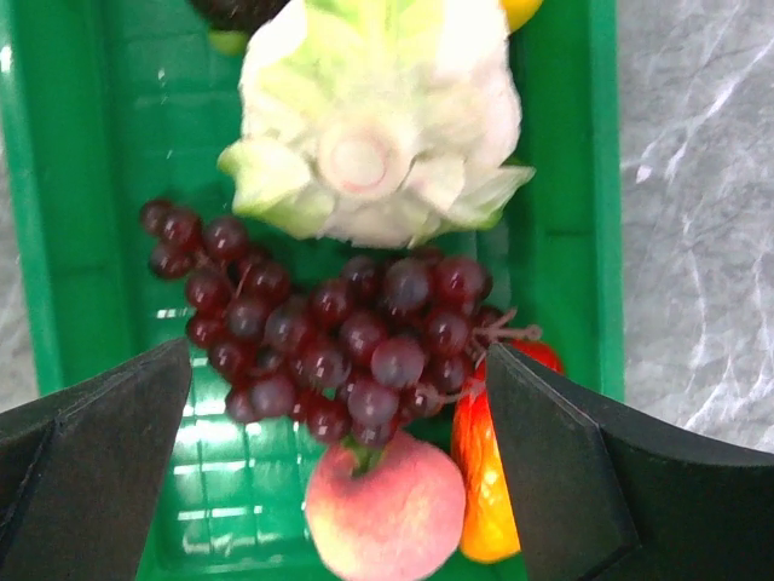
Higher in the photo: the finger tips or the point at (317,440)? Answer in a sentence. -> In the photo, the finger tips appear higher than the point at (317,440).
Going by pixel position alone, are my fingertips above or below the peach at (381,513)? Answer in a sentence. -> The fingertips appear above the peach at (381,513) in the 2D image.
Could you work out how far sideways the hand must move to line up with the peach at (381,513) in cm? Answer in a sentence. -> That's 1.6 cm to the right.
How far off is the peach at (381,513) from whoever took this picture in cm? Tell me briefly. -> Approximately 22.0 cm.
